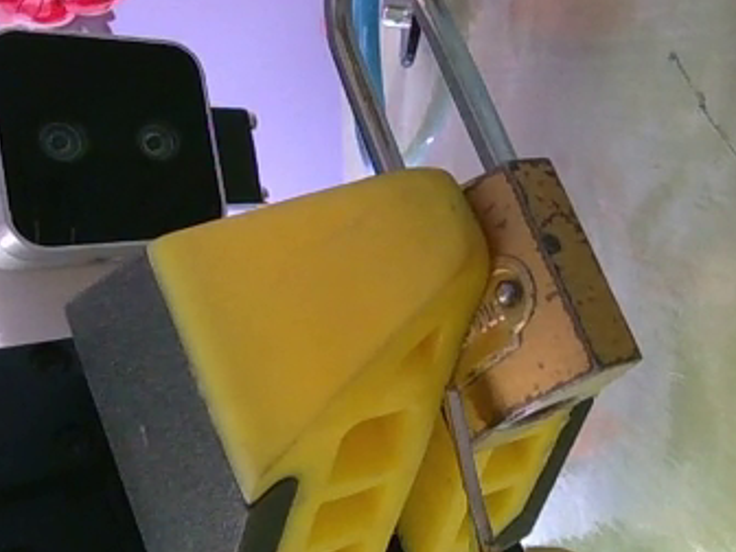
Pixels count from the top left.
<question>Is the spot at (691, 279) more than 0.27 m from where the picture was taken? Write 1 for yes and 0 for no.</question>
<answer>0</answer>
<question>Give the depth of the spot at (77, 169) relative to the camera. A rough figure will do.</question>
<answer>0.17 m</answer>
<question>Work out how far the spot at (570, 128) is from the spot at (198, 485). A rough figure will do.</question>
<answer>0.12 m</answer>
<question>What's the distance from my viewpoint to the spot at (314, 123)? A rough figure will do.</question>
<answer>0.73 m</answer>
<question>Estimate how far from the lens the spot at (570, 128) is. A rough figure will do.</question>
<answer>0.18 m</answer>
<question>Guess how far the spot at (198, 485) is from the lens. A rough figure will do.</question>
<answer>0.10 m</answer>
